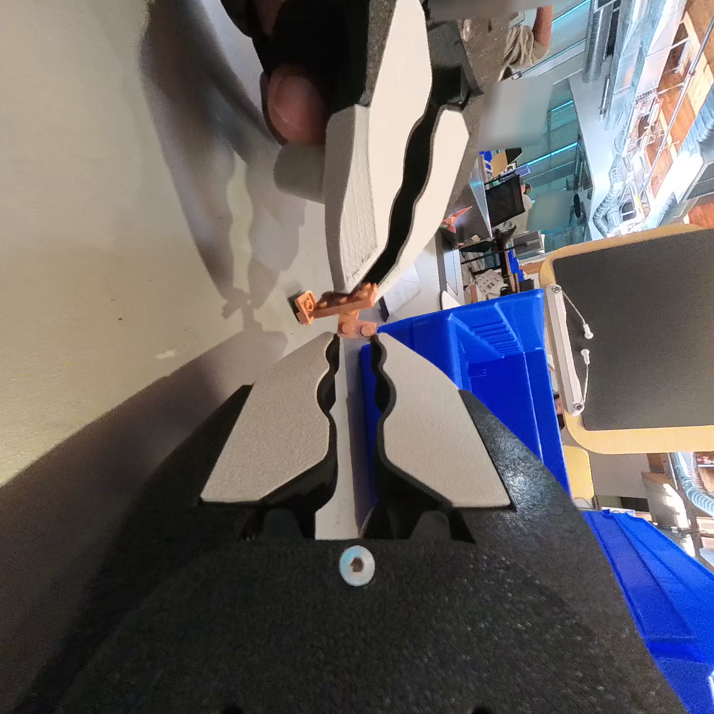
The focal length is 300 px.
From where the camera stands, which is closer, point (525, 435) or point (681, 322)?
point (525, 435)

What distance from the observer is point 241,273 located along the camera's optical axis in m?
0.153

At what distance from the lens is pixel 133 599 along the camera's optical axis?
0.158 ft

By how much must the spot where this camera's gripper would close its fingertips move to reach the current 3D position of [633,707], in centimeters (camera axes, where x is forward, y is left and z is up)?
(-10.7, -3.5, -5.3)

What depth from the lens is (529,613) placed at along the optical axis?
1.78 inches

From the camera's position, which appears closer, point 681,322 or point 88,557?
point 88,557

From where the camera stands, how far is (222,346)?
0.452 feet

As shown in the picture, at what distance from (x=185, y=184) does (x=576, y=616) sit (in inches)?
7.20

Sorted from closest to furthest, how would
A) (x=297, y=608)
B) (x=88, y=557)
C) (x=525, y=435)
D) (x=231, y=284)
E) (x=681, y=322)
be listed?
(x=297, y=608) < (x=88, y=557) < (x=231, y=284) < (x=525, y=435) < (x=681, y=322)

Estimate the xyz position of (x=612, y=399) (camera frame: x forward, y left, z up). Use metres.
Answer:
(0.462, -0.394, -0.066)

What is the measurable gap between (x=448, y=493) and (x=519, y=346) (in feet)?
1.108

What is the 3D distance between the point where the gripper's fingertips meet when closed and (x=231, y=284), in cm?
6.7

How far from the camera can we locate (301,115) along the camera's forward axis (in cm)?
10.2

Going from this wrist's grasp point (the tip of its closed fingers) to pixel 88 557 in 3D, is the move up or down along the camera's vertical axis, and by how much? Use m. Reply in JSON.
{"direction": "down", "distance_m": 0.068}

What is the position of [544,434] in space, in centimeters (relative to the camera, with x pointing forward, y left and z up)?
(39.5, -24.8, -10.2)

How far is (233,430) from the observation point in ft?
0.259

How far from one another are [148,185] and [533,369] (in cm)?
44.1

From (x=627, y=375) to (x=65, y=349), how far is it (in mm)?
626

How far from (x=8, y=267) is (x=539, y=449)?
0.479 metres

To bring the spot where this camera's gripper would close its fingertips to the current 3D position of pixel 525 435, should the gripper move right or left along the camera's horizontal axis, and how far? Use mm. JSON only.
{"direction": "right", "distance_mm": 226}

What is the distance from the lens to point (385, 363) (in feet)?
0.350

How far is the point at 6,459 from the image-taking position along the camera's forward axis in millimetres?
79

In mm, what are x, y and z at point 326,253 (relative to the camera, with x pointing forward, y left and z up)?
(222, 23, 76)

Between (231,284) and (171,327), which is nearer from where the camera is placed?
(171,327)

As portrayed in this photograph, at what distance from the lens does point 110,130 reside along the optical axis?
0.111m

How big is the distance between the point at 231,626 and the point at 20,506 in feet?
0.263

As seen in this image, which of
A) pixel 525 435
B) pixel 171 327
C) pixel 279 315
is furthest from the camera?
pixel 525 435
